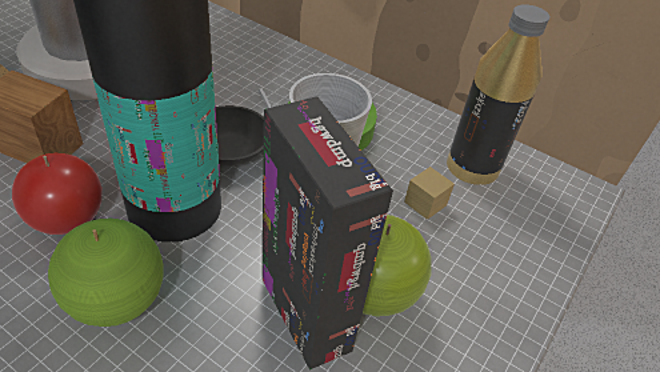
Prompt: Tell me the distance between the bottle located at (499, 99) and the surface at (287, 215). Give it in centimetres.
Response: 25.3 centimeters

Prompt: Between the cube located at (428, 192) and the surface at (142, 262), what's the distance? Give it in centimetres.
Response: 26.7 centimeters

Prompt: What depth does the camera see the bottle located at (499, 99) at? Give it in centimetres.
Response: 52.1 centimeters

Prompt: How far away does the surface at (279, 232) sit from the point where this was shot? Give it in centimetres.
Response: 39.9 centimeters

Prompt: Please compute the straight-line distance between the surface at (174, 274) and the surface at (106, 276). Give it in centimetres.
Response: 9.3 centimeters

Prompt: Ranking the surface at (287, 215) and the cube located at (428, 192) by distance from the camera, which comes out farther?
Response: the cube located at (428, 192)

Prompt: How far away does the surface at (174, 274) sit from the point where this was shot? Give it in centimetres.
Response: 47.8 centimeters

